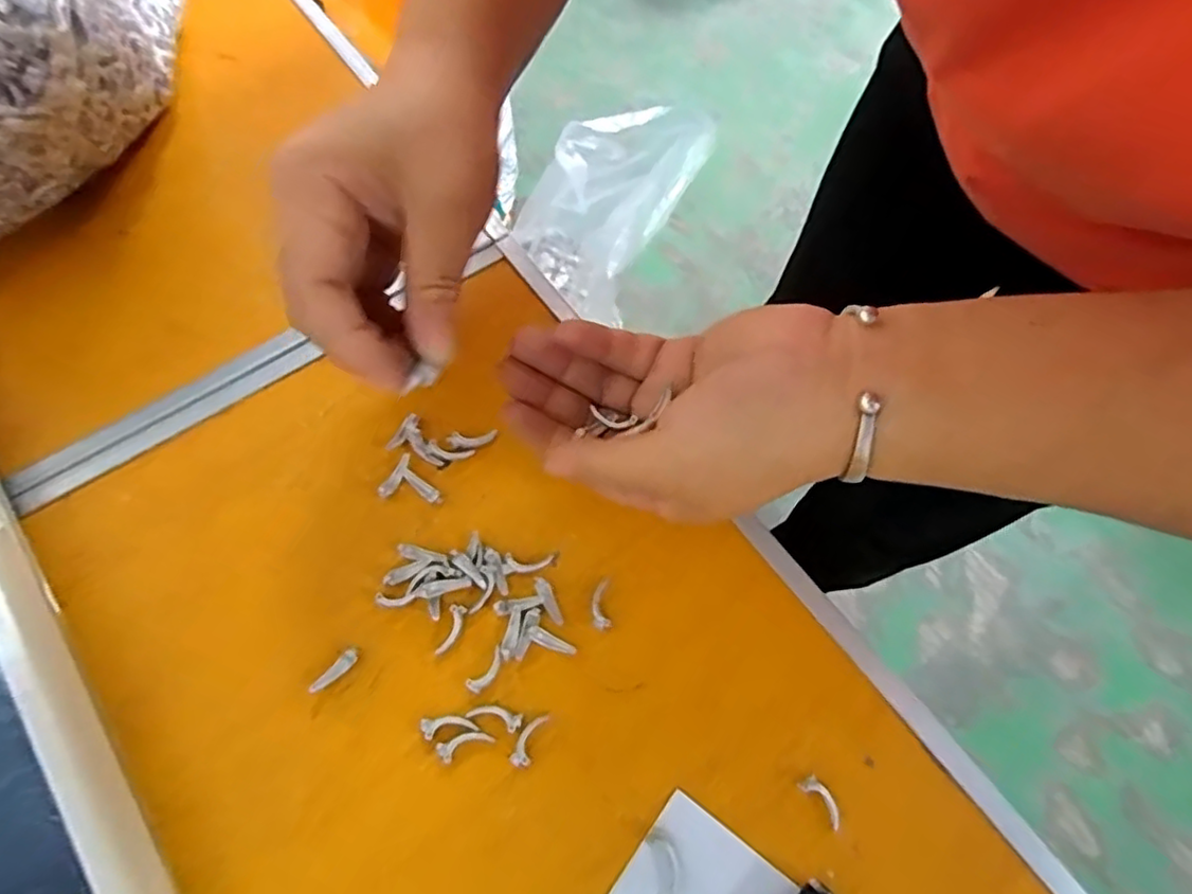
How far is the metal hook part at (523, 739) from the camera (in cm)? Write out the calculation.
Edge pixels: (539, 715), (518, 768)
Real span ≈ 2.1 cm
Span in pixels = √((539 − 518)² + (768 − 715)²) = 57 px
Focal length ≈ 670 px
Depth = focal length × real span ÷ span in pixels = 670 × 2.1 ÷ 57 = 24.7 cm
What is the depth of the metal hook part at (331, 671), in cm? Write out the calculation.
Edge pixels: (357, 649), (313, 693)
Real span ≈ 2.4 cm
Span in pixels = √((357 − 313)² + (693 − 649)²) = 62 px
Depth = focal length × real span ÷ span in pixels = 670 × 2.4 ÷ 62 = 25.9 cm
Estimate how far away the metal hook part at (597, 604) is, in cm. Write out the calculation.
Edge pixels: (602, 578), (606, 630)
Real span ≈ 2.1 cm
Span in pixels = √((606 − 602)² + (630 − 578)²) = 52 px
Depth = focal length × real span ÷ span in pixels = 670 × 2.1 ÷ 52 = 27.1 cm
